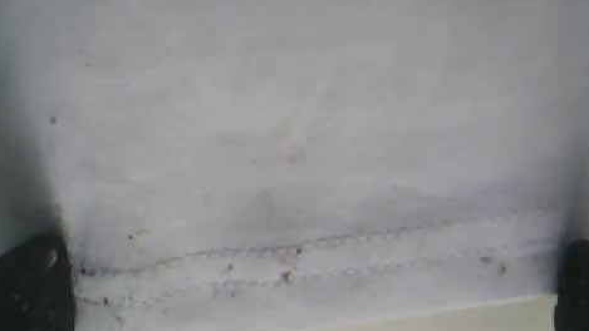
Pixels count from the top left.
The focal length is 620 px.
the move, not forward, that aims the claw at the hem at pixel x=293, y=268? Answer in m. left 0.004, up 0.001
